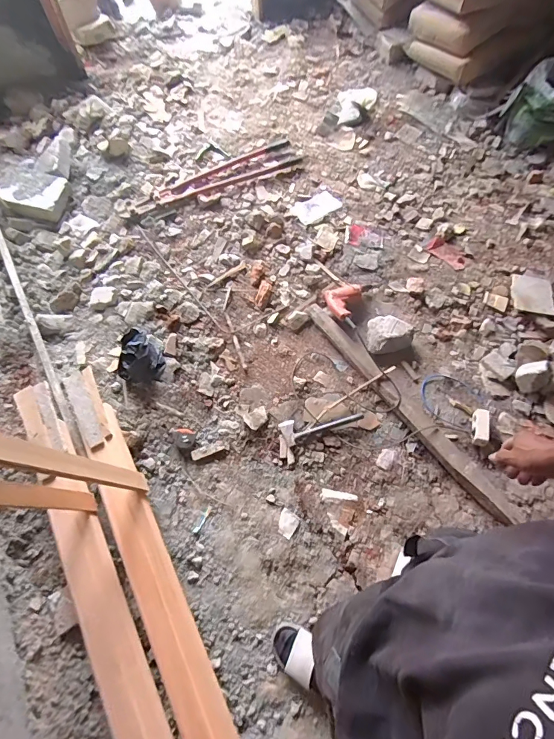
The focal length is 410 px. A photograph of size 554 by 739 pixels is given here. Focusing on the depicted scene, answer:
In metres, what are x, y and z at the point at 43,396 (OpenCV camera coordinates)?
(-0.758, 0.087, 1.324)

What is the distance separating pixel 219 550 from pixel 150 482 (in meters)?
0.300

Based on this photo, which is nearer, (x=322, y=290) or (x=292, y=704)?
(x=292, y=704)

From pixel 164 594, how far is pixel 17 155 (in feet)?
6.899

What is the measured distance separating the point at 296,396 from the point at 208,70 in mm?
2048

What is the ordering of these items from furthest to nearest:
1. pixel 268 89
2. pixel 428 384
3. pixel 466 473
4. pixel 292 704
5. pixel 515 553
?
pixel 268 89, pixel 428 384, pixel 466 473, pixel 292 704, pixel 515 553

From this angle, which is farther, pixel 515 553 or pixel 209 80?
pixel 209 80

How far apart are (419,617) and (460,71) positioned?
2351 millimetres

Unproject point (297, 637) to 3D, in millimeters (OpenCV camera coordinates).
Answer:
(57, 732, 1111)

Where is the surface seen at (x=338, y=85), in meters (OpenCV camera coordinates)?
(0.333, -1.542, 2.212)

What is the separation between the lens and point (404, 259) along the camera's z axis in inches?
66.10

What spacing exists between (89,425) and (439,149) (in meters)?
1.933

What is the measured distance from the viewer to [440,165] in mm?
1868

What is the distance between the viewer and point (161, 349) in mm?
1485

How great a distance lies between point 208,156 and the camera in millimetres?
1945

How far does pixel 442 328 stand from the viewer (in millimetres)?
1546

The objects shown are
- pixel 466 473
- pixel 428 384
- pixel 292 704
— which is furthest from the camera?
pixel 428 384

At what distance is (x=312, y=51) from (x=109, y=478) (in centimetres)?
257.3

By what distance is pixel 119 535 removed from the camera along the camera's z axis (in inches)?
44.70

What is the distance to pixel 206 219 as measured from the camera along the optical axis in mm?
1770

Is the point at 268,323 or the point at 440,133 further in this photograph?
the point at 440,133

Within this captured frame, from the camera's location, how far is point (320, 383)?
144.5 cm

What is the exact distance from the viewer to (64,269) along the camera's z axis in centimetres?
168.0
